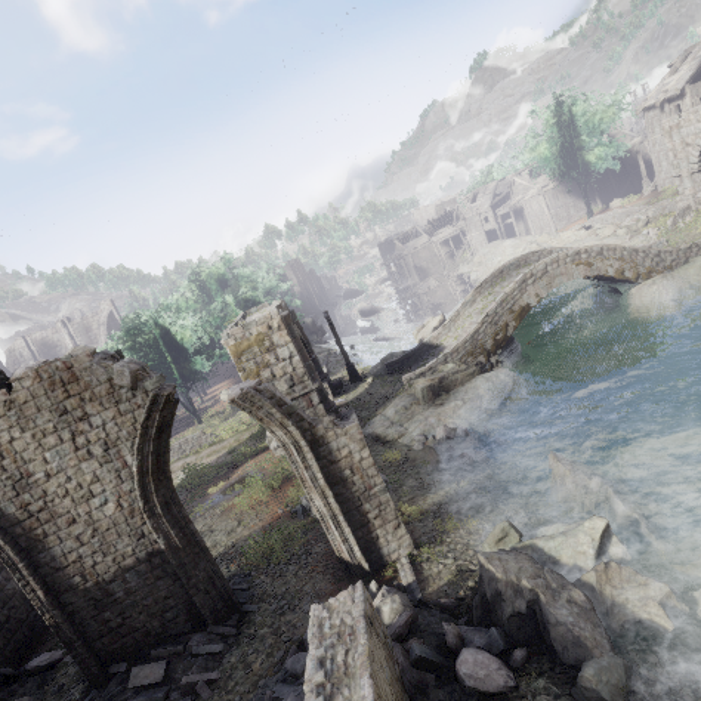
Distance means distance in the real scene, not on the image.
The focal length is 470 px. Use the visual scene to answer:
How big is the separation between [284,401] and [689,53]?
49.7 m

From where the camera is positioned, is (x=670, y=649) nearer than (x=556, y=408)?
Yes

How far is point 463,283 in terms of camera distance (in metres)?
63.2

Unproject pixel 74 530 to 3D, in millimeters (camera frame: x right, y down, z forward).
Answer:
(-5608, 3684, 10389)

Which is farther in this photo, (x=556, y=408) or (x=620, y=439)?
(x=556, y=408)

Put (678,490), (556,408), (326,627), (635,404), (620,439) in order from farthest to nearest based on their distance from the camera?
(556,408)
(635,404)
(620,439)
(678,490)
(326,627)

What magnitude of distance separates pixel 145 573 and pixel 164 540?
3.06 ft

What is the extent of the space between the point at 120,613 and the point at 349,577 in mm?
4997

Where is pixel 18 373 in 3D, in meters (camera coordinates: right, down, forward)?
(-6.38, 0.43, 9.81)

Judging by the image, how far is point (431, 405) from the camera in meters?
21.6

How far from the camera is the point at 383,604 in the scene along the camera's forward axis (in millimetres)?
9466

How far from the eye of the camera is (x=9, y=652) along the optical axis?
1460cm

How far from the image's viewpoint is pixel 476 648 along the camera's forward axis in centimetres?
827

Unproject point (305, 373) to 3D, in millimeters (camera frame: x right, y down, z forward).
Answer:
(-1899, 1001, 21289)

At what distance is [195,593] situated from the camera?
1089 centimetres

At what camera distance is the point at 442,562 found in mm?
11518

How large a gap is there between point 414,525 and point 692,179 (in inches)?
1251

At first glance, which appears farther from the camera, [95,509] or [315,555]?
[315,555]

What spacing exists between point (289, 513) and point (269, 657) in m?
5.97

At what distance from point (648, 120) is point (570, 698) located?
47484 mm

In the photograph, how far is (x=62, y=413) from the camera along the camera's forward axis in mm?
9985

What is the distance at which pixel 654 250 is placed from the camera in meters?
25.1

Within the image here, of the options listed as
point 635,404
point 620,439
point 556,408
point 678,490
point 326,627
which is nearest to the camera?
point 326,627
